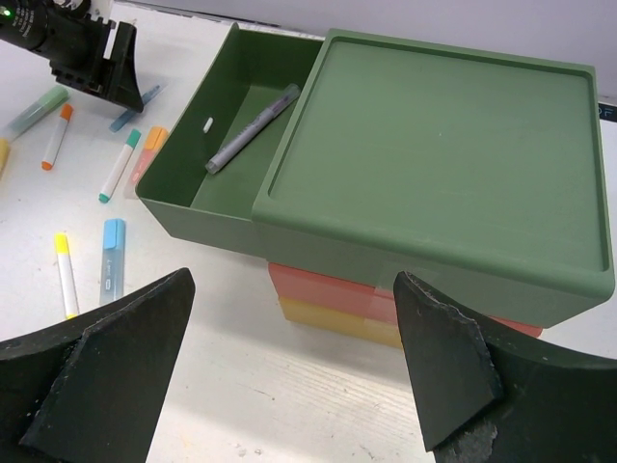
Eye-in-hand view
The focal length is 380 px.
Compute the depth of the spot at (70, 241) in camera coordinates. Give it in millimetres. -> 472 millimetres
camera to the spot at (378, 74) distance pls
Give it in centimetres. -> 27.6 centimetres
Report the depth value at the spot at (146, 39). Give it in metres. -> 0.661 metres
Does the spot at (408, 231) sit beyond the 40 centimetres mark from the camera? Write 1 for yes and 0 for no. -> 0
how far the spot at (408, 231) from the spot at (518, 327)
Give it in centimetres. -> 11.4 centimetres
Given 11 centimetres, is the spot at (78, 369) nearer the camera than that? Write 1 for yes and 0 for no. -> 1
